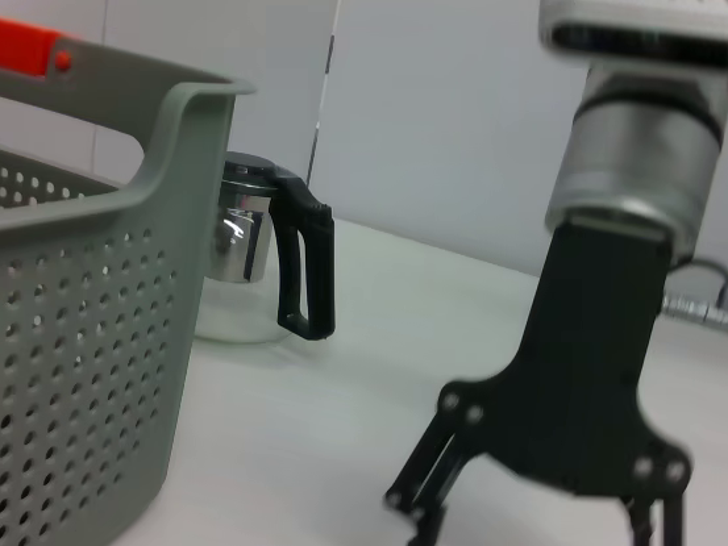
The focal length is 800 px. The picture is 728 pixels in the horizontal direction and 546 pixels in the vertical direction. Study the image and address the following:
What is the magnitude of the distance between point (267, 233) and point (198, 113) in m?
0.27

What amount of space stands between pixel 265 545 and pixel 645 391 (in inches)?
15.03

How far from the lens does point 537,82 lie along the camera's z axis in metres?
0.87

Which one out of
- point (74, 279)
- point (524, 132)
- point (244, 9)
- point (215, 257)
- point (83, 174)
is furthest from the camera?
point (524, 132)

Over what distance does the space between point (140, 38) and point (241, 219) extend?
0.660ft

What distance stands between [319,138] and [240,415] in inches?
21.83

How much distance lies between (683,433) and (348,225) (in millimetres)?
476

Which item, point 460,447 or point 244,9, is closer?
point 460,447

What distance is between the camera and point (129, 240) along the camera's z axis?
0.28 metres

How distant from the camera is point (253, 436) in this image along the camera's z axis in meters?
0.44

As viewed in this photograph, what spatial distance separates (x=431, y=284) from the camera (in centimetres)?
78.4

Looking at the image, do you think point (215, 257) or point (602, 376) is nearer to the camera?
point (602, 376)

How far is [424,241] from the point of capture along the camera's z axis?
0.95 m

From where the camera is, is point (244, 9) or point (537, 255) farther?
point (537, 255)

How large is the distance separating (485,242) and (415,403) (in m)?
0.43

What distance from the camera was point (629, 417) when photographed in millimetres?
291

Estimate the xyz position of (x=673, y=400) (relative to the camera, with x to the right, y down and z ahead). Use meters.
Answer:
(0.236, 0.098, 0.625)

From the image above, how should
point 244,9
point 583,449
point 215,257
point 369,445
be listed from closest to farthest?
point 583,449 < point 369,445 < point 215,257 < point 244,9

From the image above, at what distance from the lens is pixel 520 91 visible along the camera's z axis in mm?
877

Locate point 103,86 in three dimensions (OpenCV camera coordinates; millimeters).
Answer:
(-121, -87, 375)

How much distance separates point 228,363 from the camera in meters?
0.53

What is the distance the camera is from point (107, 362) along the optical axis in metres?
0.28

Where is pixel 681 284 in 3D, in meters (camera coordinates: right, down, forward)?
(0.337, 0.013, 0.871)
